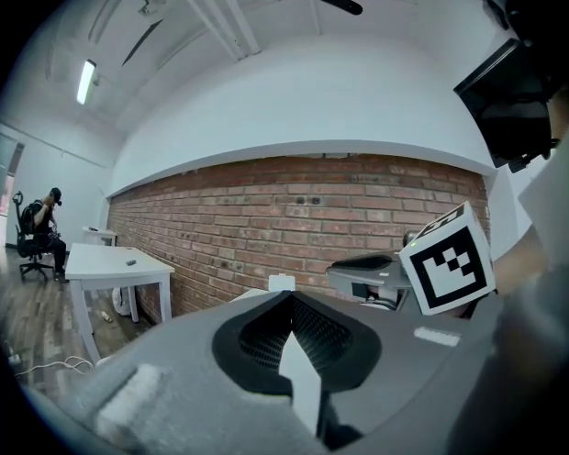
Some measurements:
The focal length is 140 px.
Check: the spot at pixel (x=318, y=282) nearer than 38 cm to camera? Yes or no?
no
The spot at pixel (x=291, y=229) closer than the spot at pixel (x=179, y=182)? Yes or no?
yes
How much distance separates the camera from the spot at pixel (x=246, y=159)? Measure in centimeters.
68.5 cm
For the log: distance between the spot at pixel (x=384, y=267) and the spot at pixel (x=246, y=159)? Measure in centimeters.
75.9 cm
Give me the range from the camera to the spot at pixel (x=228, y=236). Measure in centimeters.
71.3 cm
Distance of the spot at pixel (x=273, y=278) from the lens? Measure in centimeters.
43.2 cm
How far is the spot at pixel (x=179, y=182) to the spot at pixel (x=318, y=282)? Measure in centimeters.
120.4 cm
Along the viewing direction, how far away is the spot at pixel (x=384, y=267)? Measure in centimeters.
13.5 cm
